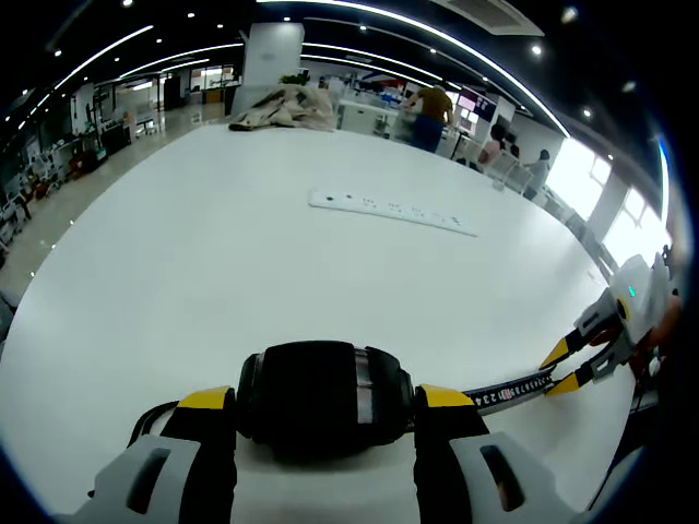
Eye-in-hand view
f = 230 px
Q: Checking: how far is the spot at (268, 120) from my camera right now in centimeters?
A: about 62.9cm
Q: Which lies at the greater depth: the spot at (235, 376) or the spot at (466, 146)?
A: the spot at (466, 146)
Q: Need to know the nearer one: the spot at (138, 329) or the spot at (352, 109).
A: the spot at (138, 329)
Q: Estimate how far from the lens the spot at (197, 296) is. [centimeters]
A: about 18.1cm
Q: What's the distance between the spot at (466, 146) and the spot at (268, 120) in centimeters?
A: about 318.8cm
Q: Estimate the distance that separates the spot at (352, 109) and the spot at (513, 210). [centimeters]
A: about 255.9cm
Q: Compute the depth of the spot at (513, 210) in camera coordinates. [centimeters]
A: about 59.5cm
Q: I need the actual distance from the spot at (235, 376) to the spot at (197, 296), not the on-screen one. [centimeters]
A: about 8.3cm
